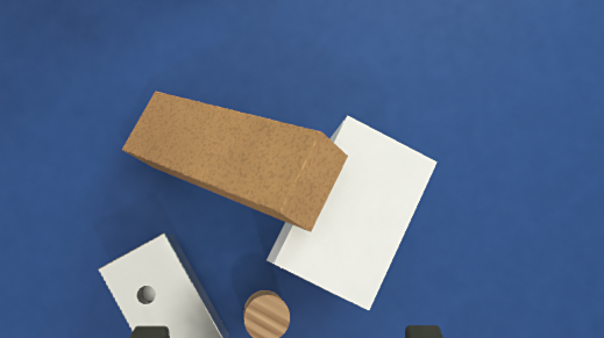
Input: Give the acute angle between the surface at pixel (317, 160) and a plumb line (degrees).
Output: Roughly 45°
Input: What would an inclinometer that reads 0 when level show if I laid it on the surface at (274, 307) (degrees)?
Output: Roughly 0°
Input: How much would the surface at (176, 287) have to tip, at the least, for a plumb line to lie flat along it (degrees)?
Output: Roughly 90°
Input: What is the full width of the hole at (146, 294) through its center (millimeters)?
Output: Roughly 10 mm
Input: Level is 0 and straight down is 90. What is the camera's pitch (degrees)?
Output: Roughly 80°
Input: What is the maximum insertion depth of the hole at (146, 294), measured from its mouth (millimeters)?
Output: Roughly 19 mm
